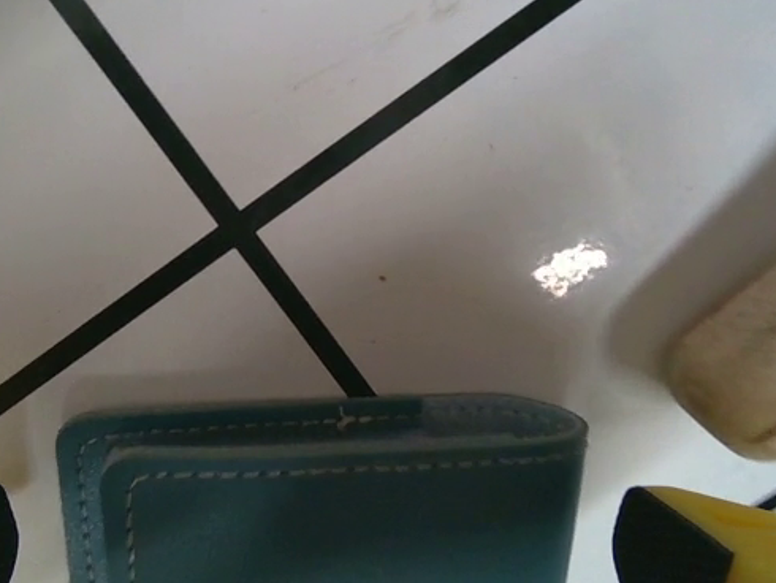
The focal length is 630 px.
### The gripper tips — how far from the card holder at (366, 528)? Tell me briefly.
8 millimetres from the fingertips.

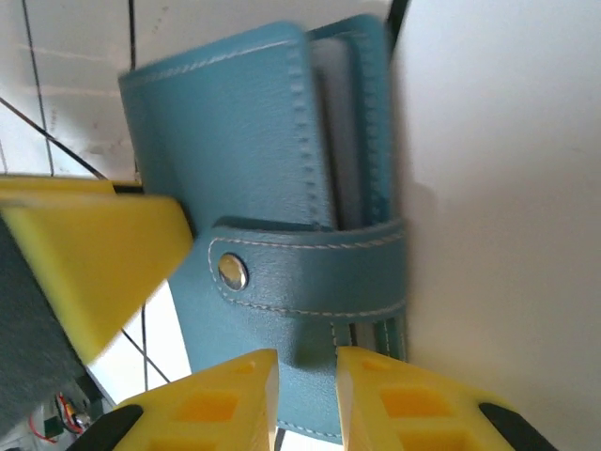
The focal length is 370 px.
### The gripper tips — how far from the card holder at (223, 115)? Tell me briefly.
64 millimetres from the fingertips.

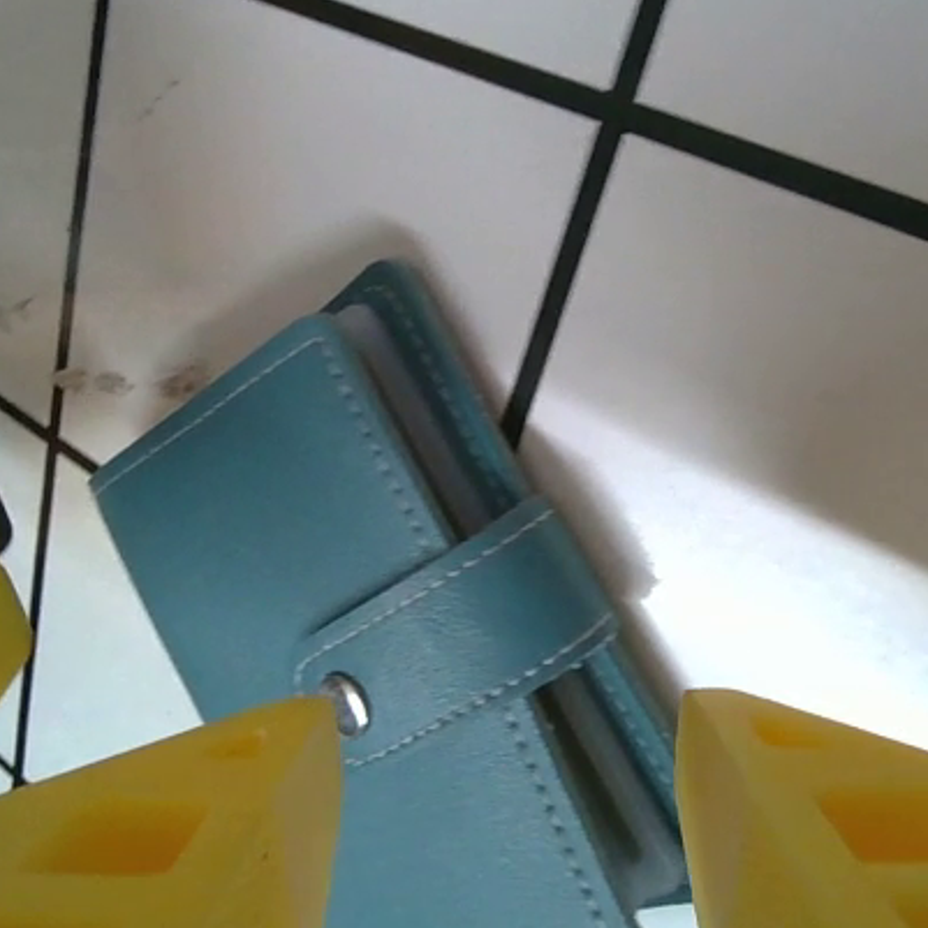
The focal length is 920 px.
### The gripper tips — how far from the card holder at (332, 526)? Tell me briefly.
50 millimetres from the fingertips.

